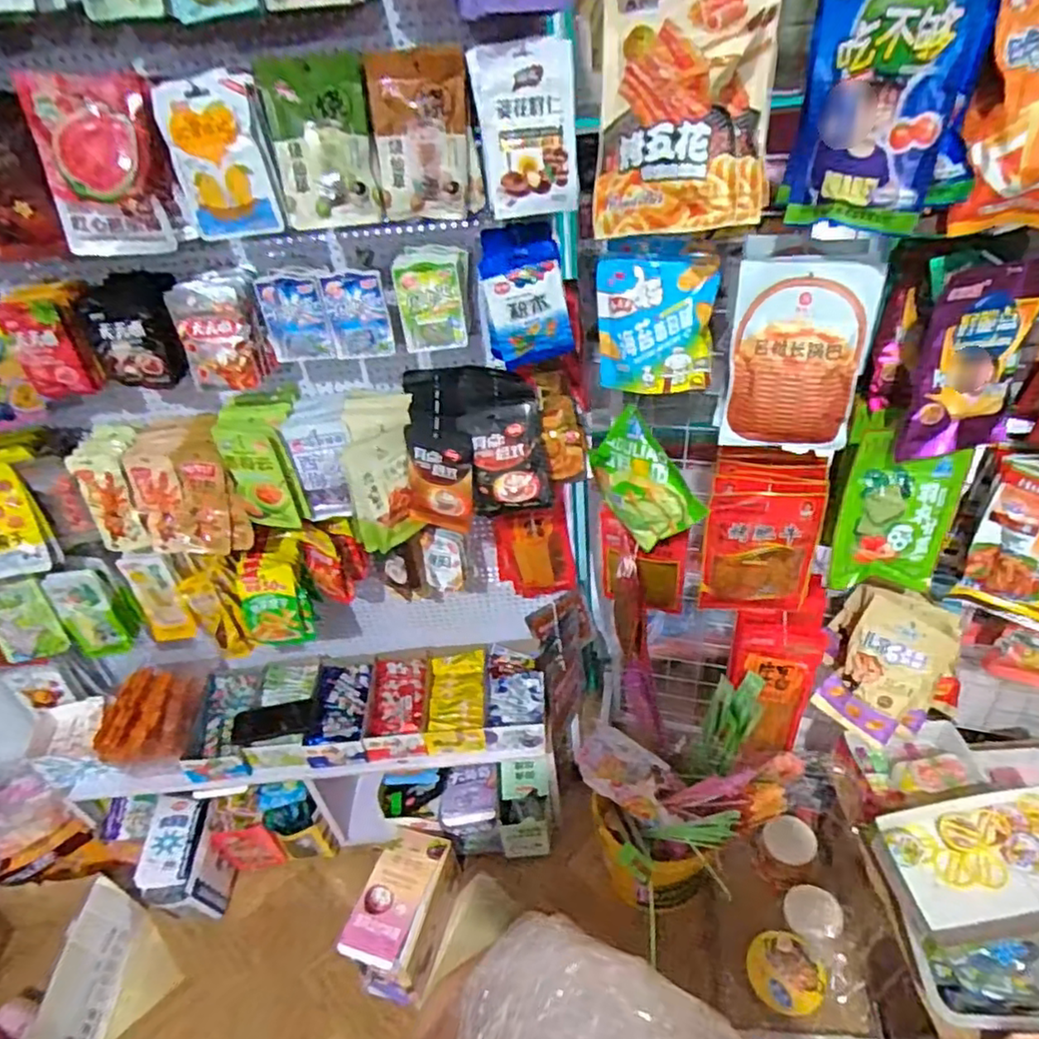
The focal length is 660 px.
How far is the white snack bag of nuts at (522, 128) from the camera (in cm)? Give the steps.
Opposite edges: (517, 39), (543, 215)
Real size ≈ 20.6 cm
Size in pixels = sqrt((543 - 517)^2 + (215 - 39)^2) = 178 px
Depth = focal length * real size / size in pixels = 660 * 20.6 / 178 = 76.4 cm
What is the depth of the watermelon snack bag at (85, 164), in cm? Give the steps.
Opposite edges: (77, 74), (130, 255)
Real size ≈ 21.6 cm
Size in pixels = sqrt((130 - 77)^2 + (255 - 74)^2) = 189 px
Depth = focal length * real size / size in pixels = 660 * 21.6 / 189 = 75.4 cm
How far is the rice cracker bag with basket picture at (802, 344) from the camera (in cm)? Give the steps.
Opposite edges: (816, 257), (792, 452)
Real size ≈ 24.6 cm
Size in pixels = sqrt((816 - 792)^2 + (452 - 257)^2) = 196 px
Depth = focal length * real size / size in pixels = 660 * 24.6 / 196 = 82.8 cm
